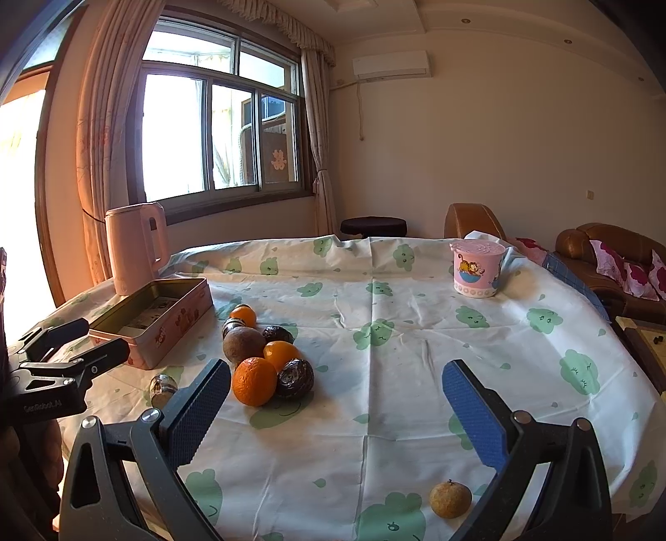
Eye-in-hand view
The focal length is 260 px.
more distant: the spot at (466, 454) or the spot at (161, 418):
The spot at (466, 454)
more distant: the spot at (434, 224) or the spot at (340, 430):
The spot at (434, 224)
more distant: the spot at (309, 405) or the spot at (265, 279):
The spot at (265, 279)
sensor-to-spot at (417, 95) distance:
192.1 cm
